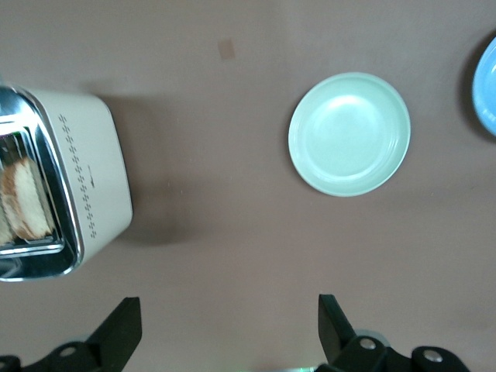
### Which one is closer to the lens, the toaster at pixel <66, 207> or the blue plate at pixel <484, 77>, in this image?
The toaster.

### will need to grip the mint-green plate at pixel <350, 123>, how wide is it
7.9 in.

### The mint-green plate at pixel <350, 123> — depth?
19.8 in.

